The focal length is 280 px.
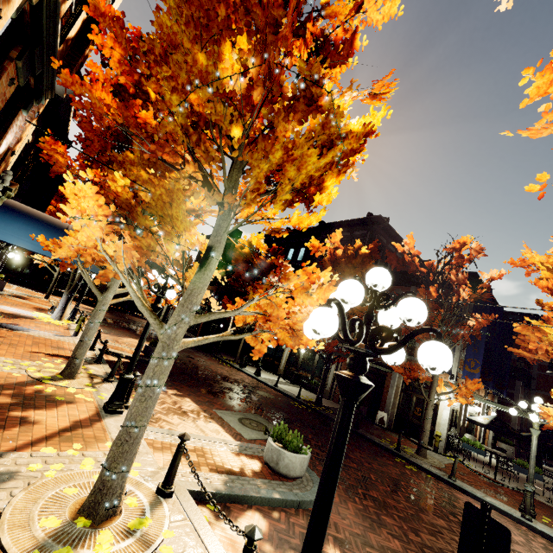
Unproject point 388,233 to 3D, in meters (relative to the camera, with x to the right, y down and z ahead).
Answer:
(9.27, -3.54, 22.91)

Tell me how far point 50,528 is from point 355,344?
3928mm

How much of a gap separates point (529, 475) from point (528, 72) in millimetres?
12340

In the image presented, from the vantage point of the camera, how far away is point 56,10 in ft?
13.9

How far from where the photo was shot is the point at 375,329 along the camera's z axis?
255 centimetres

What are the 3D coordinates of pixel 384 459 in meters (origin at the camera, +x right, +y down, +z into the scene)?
(4.00, 6.79, 10.27)

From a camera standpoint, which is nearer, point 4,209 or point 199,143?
point 199,143

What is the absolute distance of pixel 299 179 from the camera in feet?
14.5

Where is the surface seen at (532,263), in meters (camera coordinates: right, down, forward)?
(10.43, -0.55, 11.26)

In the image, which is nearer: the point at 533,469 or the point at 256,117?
the point at 256,117

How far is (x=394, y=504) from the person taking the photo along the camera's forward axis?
6840 mm

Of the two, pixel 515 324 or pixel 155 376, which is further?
pixel 515 324

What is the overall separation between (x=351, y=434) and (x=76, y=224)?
13.2m

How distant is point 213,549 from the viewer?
3496 millimetres

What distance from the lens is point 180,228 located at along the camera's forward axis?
5012mm

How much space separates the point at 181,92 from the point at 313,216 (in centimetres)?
293

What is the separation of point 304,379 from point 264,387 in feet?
18.1

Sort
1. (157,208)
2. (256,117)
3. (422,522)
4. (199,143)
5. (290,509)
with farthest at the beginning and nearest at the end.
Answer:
(422,522) → (290,509) → (157,208) → (199,143) → (256,117)

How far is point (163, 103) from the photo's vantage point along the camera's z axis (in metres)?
4.06

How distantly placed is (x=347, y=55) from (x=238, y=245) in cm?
1915

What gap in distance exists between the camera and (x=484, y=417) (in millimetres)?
15383

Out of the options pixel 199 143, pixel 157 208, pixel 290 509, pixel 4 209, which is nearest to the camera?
pixel 199 143

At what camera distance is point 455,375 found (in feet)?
48.3
